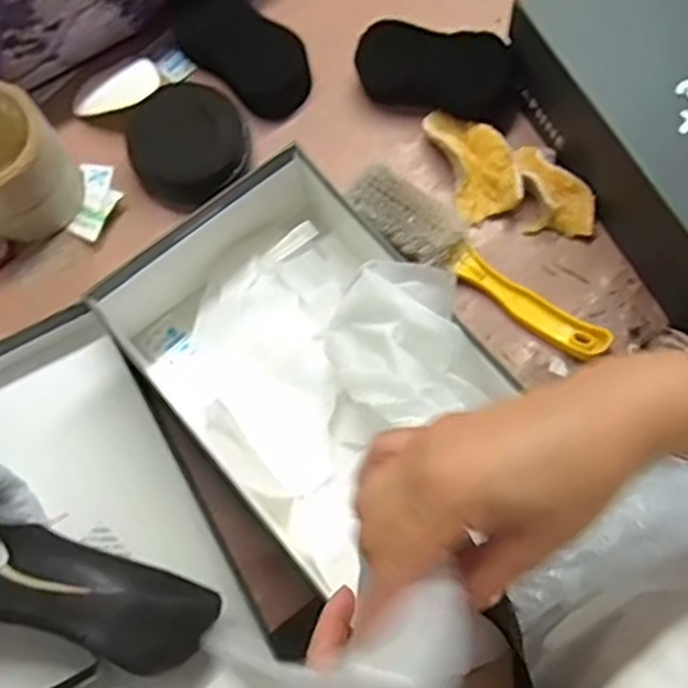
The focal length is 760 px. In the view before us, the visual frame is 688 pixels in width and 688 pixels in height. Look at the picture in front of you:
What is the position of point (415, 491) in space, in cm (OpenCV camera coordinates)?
(2.7, 5.5, 28.1)

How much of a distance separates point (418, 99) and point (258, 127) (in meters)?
0.132

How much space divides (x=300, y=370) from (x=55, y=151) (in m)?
0.252

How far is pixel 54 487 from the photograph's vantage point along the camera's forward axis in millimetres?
556

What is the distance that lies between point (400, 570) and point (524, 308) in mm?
339

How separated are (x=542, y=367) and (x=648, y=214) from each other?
0.433 ft

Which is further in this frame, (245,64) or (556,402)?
(245,64)

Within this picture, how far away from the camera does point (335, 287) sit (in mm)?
566

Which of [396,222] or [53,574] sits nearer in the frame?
[53,574]

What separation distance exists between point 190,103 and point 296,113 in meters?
0.085

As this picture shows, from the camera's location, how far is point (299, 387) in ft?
1.786

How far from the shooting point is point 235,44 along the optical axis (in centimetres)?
63.4

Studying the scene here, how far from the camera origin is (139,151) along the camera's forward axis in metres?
0.607

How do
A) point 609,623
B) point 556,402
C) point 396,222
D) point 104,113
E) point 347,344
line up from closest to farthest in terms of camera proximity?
point 556,402, point 609,623, point 347,344, point 396,222, point 104,113

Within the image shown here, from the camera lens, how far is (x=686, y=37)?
0.520m

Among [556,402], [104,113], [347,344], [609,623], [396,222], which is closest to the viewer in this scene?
[556,402]

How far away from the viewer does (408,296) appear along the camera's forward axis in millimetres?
475

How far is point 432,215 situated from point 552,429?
0.322 meters

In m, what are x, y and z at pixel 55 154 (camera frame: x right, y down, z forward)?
(-0.215, -0.142, 0.600)

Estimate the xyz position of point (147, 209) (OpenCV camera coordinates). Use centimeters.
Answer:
(-15.0, -10.4, 61.3)

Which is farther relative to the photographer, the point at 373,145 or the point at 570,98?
the point at 373,145

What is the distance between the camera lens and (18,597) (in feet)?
1.539

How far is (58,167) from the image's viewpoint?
1.981 feet
